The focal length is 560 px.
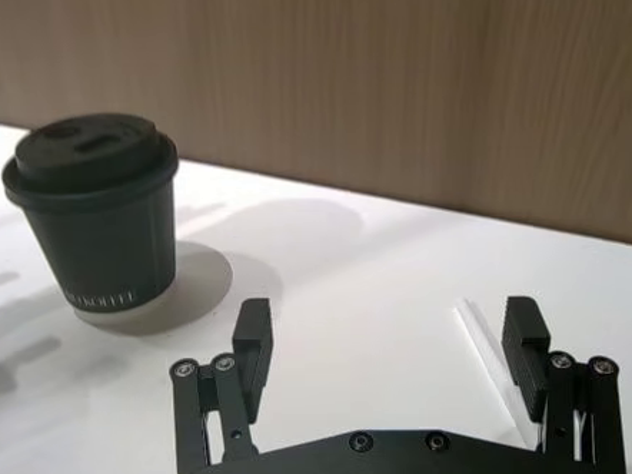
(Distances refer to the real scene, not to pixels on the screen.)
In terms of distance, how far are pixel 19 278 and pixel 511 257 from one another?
343 mm

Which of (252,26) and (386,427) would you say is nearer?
(386,427)

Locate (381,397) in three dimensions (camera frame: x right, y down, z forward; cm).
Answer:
(3.5, 8.5, 30.4)

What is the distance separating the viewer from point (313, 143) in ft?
1.496

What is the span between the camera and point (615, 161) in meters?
0.368

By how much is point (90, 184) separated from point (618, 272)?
339 mm

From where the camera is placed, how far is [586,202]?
0.393 meters

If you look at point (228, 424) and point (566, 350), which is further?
point (566, 350)

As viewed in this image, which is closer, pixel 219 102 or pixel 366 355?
pixel 366 355

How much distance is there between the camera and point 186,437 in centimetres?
13.9

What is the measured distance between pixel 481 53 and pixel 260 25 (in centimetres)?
16.5

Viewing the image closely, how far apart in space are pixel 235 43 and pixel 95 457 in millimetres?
302

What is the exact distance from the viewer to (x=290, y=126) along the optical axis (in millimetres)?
456

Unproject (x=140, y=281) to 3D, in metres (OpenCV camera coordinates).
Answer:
(-0.096, 0.024, 0.317)

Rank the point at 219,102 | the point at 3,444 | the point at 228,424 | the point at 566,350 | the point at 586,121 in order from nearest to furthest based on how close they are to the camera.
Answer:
the point at 228,424
the point at 3,444
the point at 566,350
the point at 586,121
the point at 219,102

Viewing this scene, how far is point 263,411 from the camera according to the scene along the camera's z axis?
0.980 ft

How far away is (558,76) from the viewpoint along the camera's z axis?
353mm

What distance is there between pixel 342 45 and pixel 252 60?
7.8 centimetres

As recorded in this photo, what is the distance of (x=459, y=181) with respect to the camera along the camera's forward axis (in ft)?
1.389

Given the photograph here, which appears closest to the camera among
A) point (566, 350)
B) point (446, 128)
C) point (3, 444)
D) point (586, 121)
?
point (3, 444)

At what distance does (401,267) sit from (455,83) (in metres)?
0.134

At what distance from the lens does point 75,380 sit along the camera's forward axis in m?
0.321

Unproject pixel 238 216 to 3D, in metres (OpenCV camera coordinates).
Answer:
(-0.062, -0.017, 0.458)
